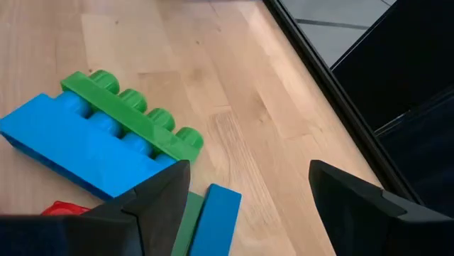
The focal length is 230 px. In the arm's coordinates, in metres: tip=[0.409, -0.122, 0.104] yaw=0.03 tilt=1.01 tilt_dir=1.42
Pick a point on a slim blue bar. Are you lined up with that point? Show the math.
Slim blue bar: pixel (211, 242)
Where the gripper would land if lowered vertically: (209, 220)
Offset right in the image ≈ 0.003 m
Offset up in the image ≈ -0.016 m
Image right, in the arm's axes = (cos(yaw), sin(yaw)) = (cos(0.03), sin(0.03)) = (1.000, 0.030)
Image up, in the arm's axes = (-sin(yaw), cos(yaw)) = (-0.030, 1.000)
Move = offset right × image right + offset up × image up = 0.003 × (1.000, 0.030) + (-0.016) × (-0.030, 1.000) = (0.003, -0.016) m
Goal = tip + move = (0.409, -0.122) + (0.003, -0.016) = (0.412, -0.138) m
Length of the move = √(0.003² + (-0.016)²) = 0.016 m
Lined up (within 0.02 m)? 0.016 < 0.02, so yes
